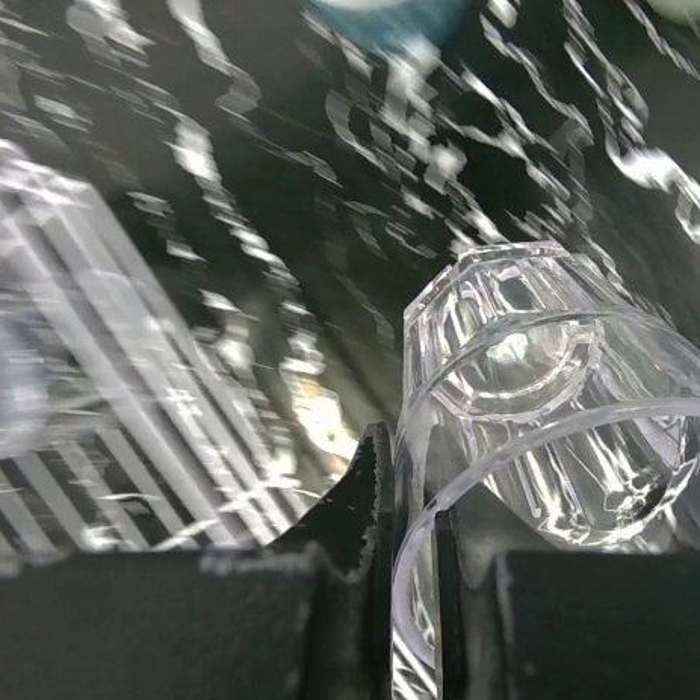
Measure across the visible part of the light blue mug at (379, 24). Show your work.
Physical size ≈ 6.5 cm
Edge pixels: (328, 24), (457, 24)
Size in pixels = 457 - 328 = 129 px
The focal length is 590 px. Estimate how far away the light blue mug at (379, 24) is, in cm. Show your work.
Depth = focal length * physical size / size in pixels = 590 * 6.5 / 129 = 29.7 cm
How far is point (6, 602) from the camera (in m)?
0.03
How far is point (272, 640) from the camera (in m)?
0.04
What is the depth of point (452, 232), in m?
0.31
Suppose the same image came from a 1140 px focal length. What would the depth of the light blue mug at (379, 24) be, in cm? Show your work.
Depth = focal length * physical size / size in pixels = 1140 * 6.5 / 129 = 57.4 cm
